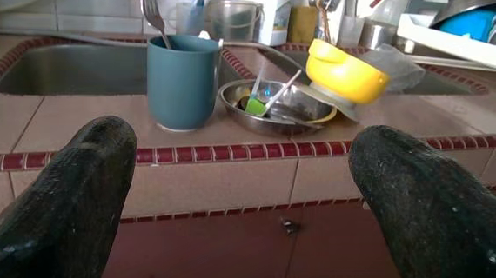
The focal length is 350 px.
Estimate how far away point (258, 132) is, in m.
0.397
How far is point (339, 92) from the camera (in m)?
0.429
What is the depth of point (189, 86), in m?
0.356
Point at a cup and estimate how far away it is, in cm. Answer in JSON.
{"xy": [183, 81], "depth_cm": 35.3}
